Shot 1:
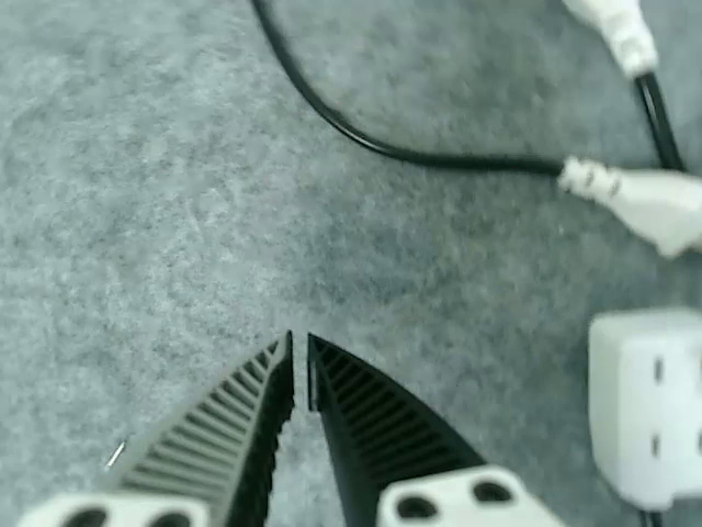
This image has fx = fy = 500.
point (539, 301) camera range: 5.0 inches
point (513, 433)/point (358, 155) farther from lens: point (513, 433)
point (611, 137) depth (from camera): 4.5 inches
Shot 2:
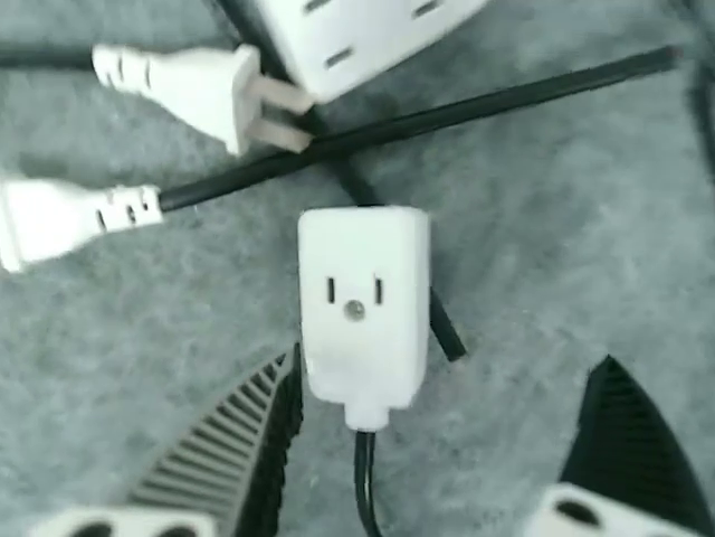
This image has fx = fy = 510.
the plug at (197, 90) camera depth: 4.3 inches
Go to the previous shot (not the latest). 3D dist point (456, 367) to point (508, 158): 2.2 inches
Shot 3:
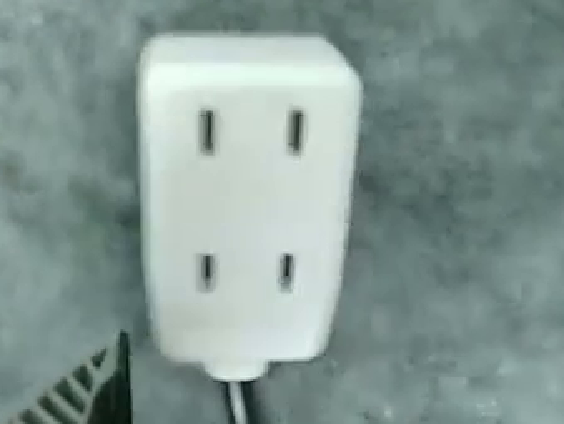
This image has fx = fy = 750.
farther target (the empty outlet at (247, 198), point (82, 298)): point (82, 298)
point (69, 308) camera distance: 5.0 inches
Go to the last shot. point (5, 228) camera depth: 4.7 inches
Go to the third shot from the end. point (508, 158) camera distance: 4.6 inches
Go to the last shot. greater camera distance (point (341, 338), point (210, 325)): point (341, 338)
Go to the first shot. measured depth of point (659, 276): 4.9 inches
